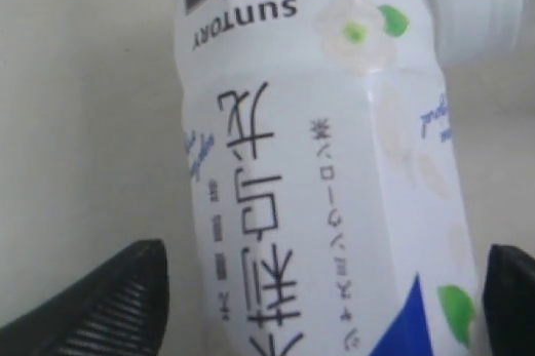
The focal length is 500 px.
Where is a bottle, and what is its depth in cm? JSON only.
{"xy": [341, 282], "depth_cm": 9.2}
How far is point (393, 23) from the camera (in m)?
0.107
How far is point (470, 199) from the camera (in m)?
0.154
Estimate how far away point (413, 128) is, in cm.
10.4
